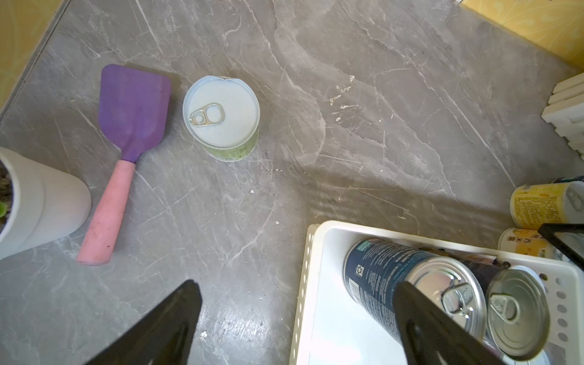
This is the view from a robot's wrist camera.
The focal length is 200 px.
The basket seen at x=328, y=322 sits 26.0cm from the camera.
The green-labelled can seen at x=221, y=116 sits 21.1cm from the camera.
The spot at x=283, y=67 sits 29.6cm from the camera.
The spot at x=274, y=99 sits 28.8cm from the camera.
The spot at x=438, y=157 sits 32.8cm from the camera.
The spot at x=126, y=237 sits 23.2cm from the camera.
